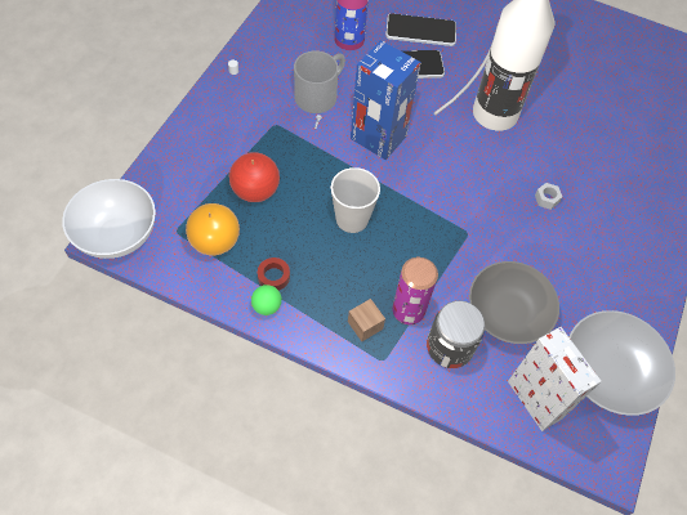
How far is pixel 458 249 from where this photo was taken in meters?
1.216

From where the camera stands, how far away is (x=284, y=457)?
6.095ft

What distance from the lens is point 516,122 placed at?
1.355m

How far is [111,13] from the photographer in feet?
8.447

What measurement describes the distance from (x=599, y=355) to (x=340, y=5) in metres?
0.772

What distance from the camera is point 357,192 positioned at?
1.214 metres

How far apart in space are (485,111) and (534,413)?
55.8 centimetres

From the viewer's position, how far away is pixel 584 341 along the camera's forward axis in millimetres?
1132

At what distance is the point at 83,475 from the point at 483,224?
1.207 m

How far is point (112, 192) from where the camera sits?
3.944ft

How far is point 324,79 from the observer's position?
136.6cm

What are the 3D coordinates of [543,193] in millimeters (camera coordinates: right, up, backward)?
(349, 111, -1255)

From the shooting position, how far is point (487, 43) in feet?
4.765

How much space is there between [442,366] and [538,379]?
155 millimetres

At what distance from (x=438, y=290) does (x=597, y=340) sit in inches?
10.31

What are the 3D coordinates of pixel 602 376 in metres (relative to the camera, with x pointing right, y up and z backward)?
(0.401, -0.185, -1.114)

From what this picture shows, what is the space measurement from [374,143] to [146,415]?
1031 millimetres

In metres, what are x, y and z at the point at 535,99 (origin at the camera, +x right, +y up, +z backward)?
(0.372, 0.305, -1.385)
